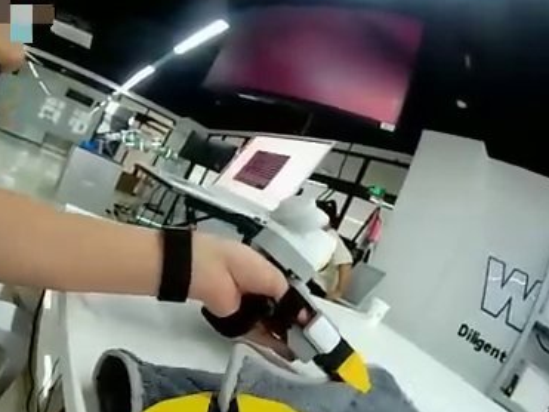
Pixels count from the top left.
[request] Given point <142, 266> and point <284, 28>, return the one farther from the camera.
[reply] Point <284, 28>.
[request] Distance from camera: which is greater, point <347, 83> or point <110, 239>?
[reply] Point <347, 83>.
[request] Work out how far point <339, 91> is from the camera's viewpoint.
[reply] 69.0 cm.
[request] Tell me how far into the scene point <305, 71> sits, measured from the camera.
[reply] 73.9 cm.
